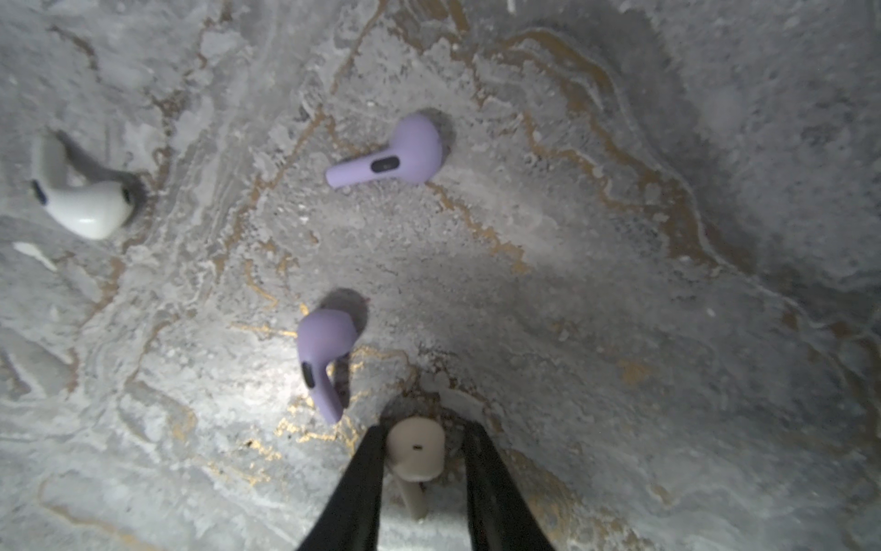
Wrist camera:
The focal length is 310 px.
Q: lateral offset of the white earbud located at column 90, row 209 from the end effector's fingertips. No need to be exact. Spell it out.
Left by three inches

